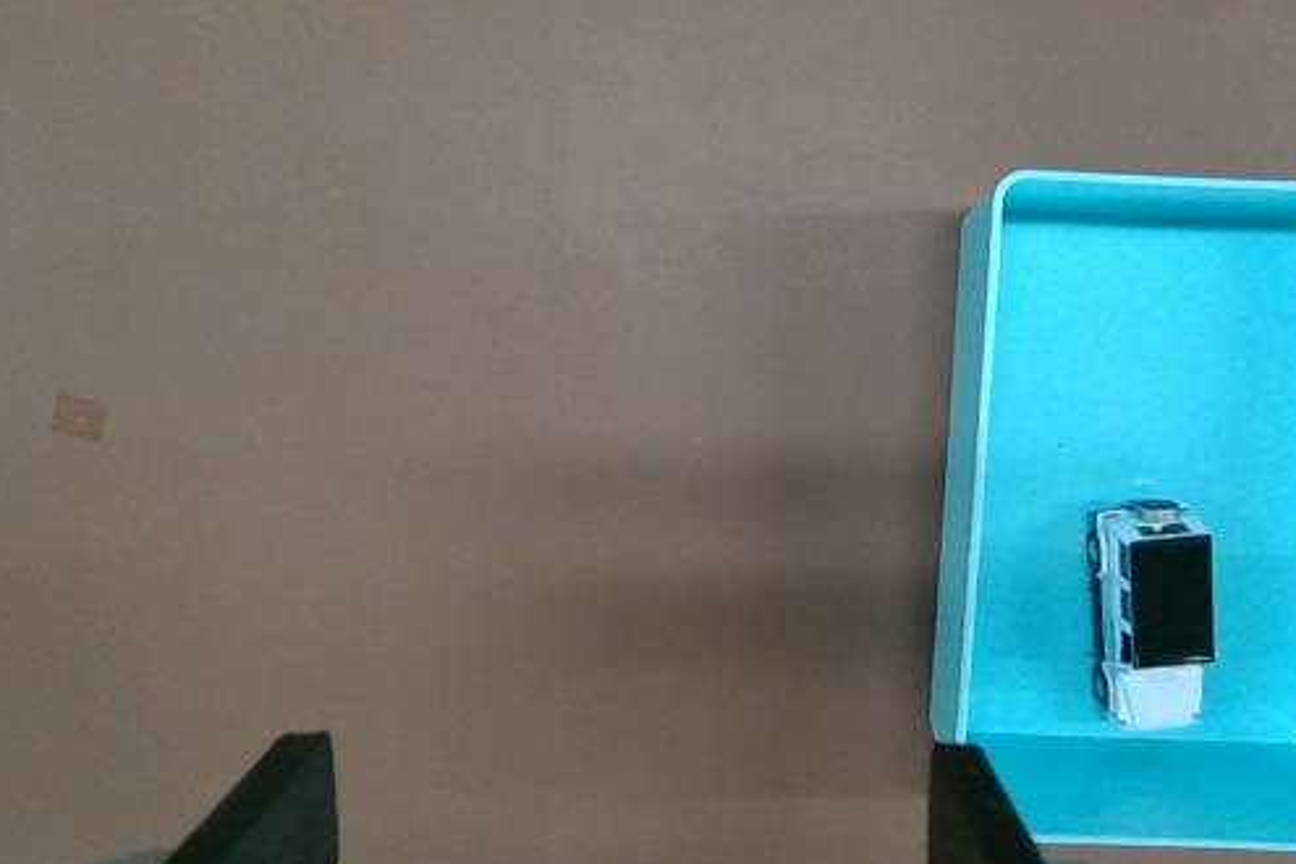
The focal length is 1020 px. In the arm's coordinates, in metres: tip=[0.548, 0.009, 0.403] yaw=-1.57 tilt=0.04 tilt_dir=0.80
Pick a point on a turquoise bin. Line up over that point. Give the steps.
Turquoise bin: pixel (964, 475)
Going straight down, the gripper lands at: (703, 441)
Offset right in the image ≈ 0.131 m
Offset up in the image ≈ -0.009 m
Image right, in the arm's axes = (cos(yaw), sin(yaw)) = (cos(-1.57), sin(-1.57)) = (0.001, -1.000)
Image up, in the arm's axes = (-sin(yaw), cos(yaw)) = (1.000, 0.001)
Move = offset right · image right + offset up · image up = 0.131 · (0.001, -1.000) + (-0.009) · (1.000, 0.001) = (-0.009, -0.131) m
Goal = tip + move = (0.548, 0.009) + (-0.009, -0.131) = (0.539, -0.122) m
Distance to move = √((-0.009)² + (-0.131)²) = 0.131 m
Lined up before moving (within 0.02 m)? 0.131 ≥ 0.02, so no
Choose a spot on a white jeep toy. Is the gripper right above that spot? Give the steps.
White jeep toy: pixel (1153, 616)
Going straight down, the gripper lands at: (703, 441)
Offset right in the image ≈ 0.234 m
Offset up in the image ≈ -0.089 m
Image right, in the arm's axes = (cos(yaw), sin(yaw)) = (cos(-1.57), sin(-1.57)) = (0.001, -1.000)
Image up, in the arm's axes = (-sin(yaw), cos(yaw)) = (1.000, 0.001)
Move = offset right · image right + offset up · image up = 0.234 · (0.001, -1.000) + (-0.089) · (1.000, 0.001) = (-0.089, -0.234) m
Goal = tip + move = (0.548, 0.009) + (-0.089, -0.234) = (0.459, -0.225) m
Distance to move = √((-0.089)² + (-0.234)²) = 0.250 m
Lined up (within 0.02 m)? 0.250 ≥ 0.02, so no
